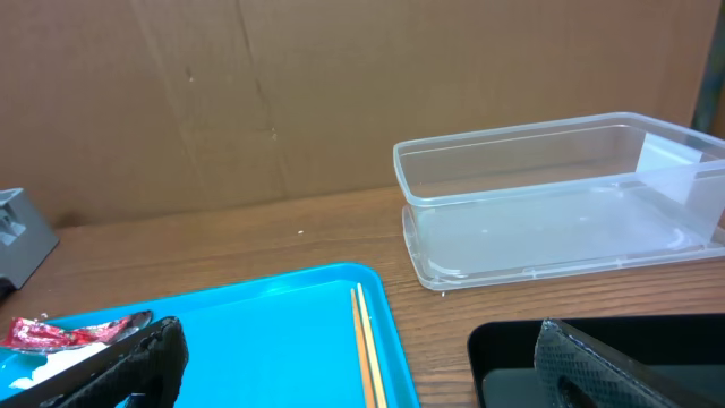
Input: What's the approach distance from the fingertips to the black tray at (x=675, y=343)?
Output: 0.122 metres
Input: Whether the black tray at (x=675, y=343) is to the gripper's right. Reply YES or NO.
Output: YES
